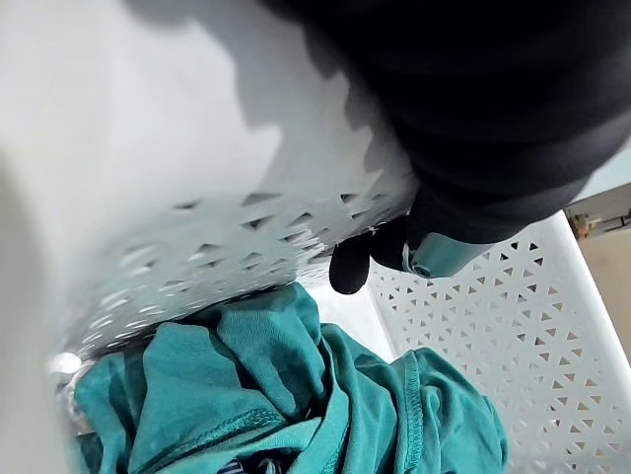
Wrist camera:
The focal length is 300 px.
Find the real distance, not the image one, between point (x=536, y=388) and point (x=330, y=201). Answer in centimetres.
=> 25.6cm
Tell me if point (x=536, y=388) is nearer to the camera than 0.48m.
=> yes
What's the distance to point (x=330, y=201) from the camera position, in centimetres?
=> 7.0cm
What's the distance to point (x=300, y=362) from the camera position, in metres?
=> 0.121m
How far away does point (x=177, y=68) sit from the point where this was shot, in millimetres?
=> 39mm
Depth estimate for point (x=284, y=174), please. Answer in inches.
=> 2.1in
